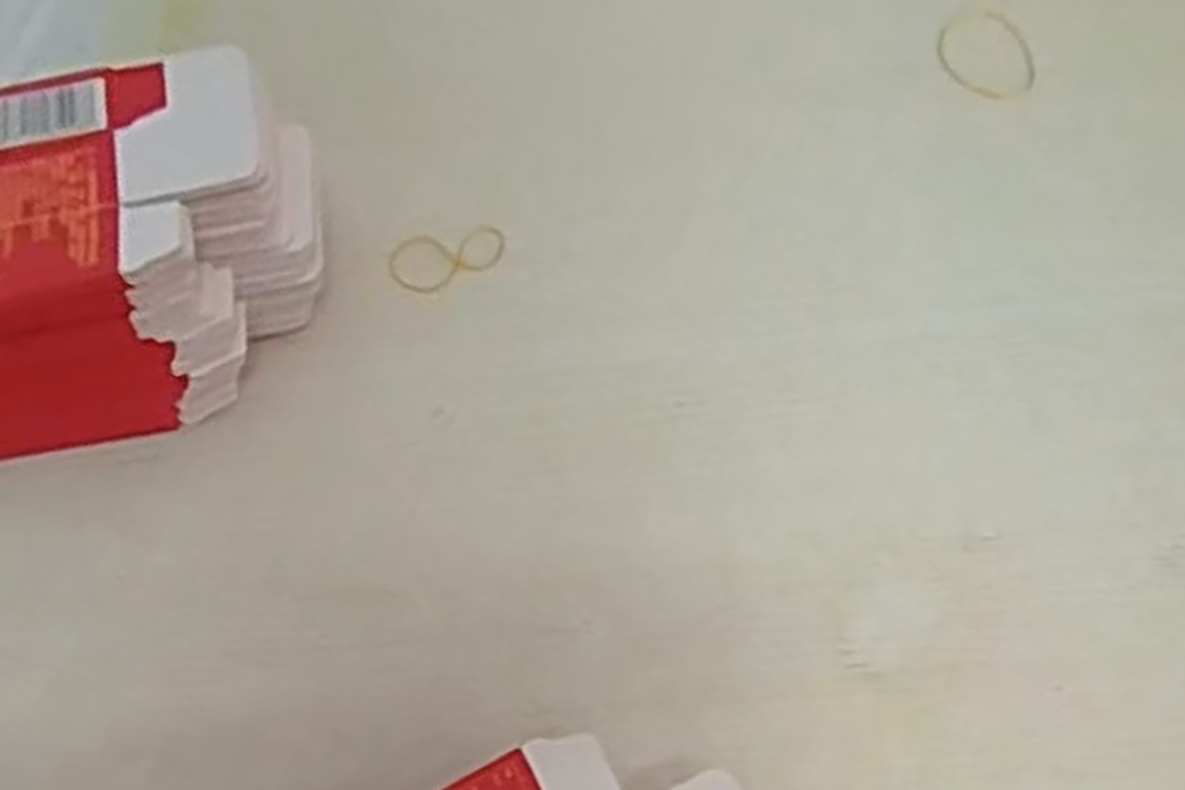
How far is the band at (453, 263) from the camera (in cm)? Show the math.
Opposite edges: (386, 266), (507, 249)
True size: about 5.2 cm
Size in the image = sqrt((507 - 386)^2 + (266 - 249)^2) = 122 px
Focal length: about 1100 px
Depth = focal length * true size / size in the image = 1100 * 5.2 / 122 = 46.9 cm
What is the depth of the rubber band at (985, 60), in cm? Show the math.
Opposite edges: (934, 54), (1034, 54)
True size: about 4.6 cm
Size in the image = 1034 - 934 = 100 px
Depth = focal length * true size / size in the image = 1100 * 4.6 / 100 = 50.6 cm
